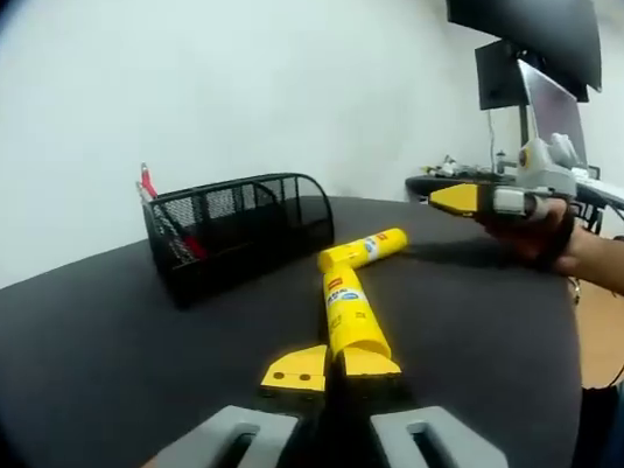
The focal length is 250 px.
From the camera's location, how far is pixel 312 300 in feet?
0.710

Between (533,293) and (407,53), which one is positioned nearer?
(533,293)

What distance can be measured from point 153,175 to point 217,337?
479mm

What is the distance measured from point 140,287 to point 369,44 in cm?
124.0

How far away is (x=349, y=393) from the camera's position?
0.224 ft

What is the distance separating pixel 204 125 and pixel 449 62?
6.761ft

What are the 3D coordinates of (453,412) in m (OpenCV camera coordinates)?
(0.071, 0.093, 0.087)

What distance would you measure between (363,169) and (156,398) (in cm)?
101.3

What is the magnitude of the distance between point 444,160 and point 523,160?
158.2 cm

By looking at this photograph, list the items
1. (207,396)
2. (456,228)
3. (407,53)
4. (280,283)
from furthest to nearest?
1. (407,53)
2. (456,228)
3. (280,283)
4. (207,396)

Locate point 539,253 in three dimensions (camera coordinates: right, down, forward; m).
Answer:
(0.270, 0.024, 0.200)

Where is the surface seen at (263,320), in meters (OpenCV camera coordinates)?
(-0.041, 0.070, 0.192)

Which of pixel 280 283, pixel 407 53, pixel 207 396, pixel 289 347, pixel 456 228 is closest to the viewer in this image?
pixel 207 396

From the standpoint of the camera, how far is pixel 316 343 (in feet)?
0.525

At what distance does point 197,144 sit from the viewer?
0.541 m

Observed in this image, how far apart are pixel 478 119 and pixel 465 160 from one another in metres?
0.509

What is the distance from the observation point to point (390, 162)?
1.113 meters

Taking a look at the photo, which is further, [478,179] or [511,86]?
[478,179]

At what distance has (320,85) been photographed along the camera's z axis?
763 mm

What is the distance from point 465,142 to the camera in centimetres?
177.0

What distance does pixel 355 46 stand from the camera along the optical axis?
2.741 feet

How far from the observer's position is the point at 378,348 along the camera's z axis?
4.14 inches

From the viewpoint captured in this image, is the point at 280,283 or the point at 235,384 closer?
the point at 235,384
